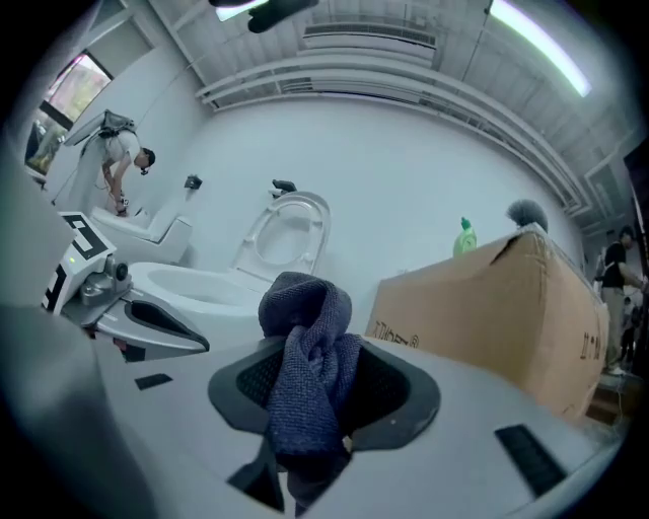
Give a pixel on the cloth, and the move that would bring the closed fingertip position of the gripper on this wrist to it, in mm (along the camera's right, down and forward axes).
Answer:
[303,375], offset (-3, -1, -48)

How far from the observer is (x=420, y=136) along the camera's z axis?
3.419 feet

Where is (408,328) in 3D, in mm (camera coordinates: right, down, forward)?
(194, 164, 318)

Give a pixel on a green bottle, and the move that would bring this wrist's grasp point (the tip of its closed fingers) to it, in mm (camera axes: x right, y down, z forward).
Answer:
(465,238), offset (435, -117, 264)

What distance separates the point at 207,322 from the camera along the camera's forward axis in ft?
0.622

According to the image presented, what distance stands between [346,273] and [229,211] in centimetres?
100.2

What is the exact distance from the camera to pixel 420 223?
2.897 ft

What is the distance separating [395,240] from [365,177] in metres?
0.495

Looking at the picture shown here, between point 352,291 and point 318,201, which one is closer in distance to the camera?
point 318,201

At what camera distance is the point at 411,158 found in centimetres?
99.2

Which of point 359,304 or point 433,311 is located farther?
point 359,304

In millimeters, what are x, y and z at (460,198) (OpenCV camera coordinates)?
(1019, -466, 889)

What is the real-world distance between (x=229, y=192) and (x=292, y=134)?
0.772 metres

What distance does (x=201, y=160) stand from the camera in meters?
1.271

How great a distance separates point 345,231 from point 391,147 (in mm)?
862

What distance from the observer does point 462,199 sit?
0.885 metres

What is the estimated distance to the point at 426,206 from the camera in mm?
902

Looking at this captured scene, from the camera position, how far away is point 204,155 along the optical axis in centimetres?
128.4

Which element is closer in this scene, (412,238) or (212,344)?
(212,344)
